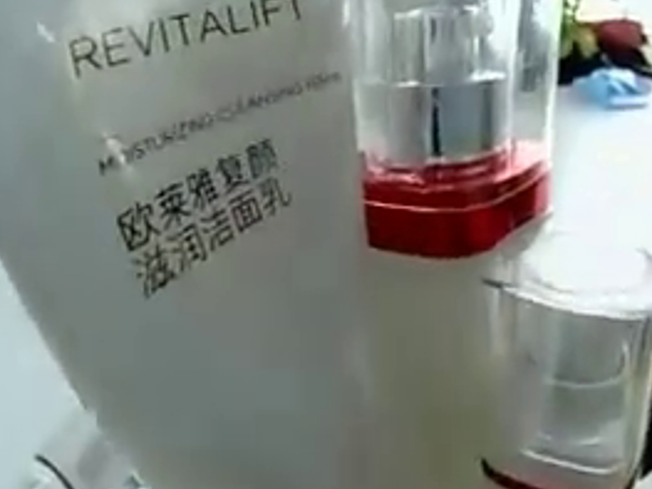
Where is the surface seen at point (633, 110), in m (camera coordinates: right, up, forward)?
(0.482, 0.252, 0.759)

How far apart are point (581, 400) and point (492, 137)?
4.7 centimetres

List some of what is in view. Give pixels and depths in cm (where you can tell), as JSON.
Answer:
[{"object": "white REVITALIFT tube", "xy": [174, 222], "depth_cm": 5.2}, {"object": "potted plant", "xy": [568, 33]}, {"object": "small white bottle", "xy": [566, 408], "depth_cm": 6.6}, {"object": "pump bottle", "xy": [444, 150], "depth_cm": 8.5}]

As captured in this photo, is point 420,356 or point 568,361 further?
point 420,356

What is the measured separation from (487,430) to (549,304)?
29mm

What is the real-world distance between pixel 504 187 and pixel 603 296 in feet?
0.09

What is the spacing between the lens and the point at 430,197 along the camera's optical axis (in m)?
0.08

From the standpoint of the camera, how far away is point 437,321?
0.09 metres

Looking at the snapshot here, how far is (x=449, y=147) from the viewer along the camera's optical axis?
85mm

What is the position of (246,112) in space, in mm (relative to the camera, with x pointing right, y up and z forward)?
(-10, 15, 59)

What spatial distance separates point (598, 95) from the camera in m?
0.79

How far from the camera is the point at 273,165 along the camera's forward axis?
62 mm

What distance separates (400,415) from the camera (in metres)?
0.09

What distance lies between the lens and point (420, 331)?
87 mm

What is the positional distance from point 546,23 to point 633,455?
0.08 meters

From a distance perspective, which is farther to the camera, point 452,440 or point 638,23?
point 638,23

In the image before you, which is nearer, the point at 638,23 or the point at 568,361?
the point at 568,361

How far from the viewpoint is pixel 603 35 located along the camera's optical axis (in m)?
1.16
